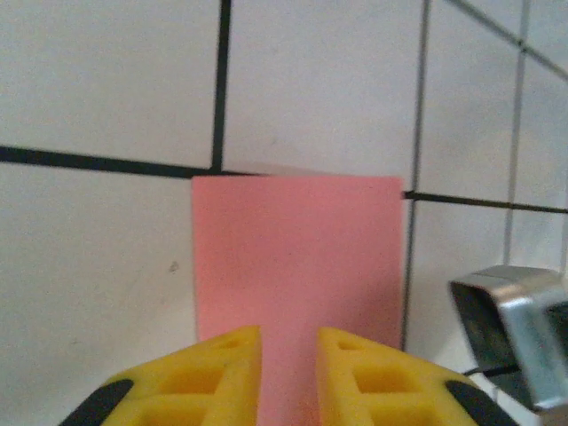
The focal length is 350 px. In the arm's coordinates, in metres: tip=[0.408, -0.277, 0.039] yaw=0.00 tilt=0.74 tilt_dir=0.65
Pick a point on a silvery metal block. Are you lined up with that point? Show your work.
Silvery metal block: pixel (514, 330)
Where the gripper would land if lowered vertically: (238, 316)
Error right in the image ≈ 0.072 m
Error up in the image ≈ -0.005 m
Image right, in the arm's axes = (cos(yaw), sin(yaw)) = (cos(0.00), sin(0.00)) = (1.000, 0.000)
Image up, in the arm's axes = (-sin(yaw), cos(yaw)) = (0.000, 1.000)
Move = error right × image right + error up × image up = 0.072 × (1.000, 0.000) + (-0.005) × (0.000, 1.000) = (0.072, -0.005) m
Target = tip + move = (0.408, -0.277) + (0.072, -0.005) = (0.480, -0.282) m
Length of the move = √(0.072² + (-0.005)²) = 0.072 m
Lined up (within 0.02 m)? 0.072 ≥ 0.02, so no
